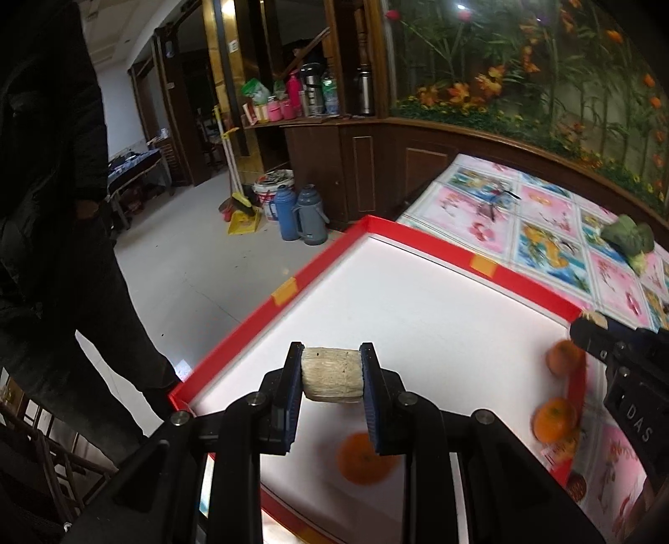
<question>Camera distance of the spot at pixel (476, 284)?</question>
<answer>22.8 cm.</answer>
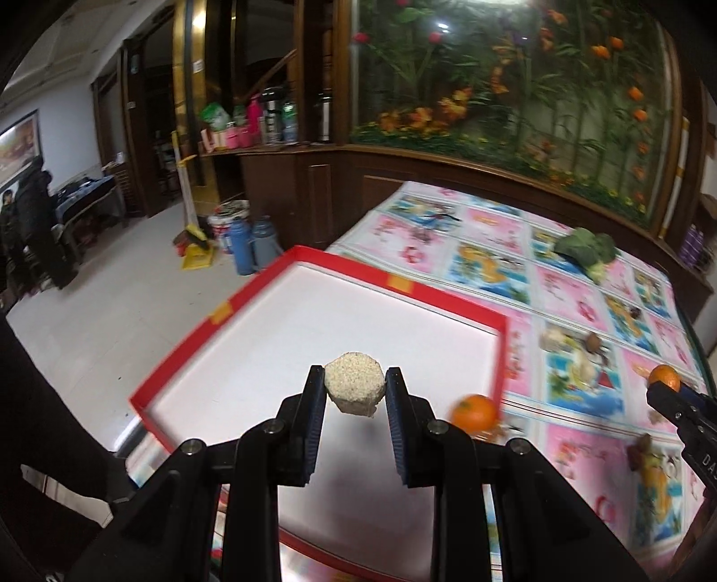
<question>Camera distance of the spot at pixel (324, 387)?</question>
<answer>11.4 cm.</answer>
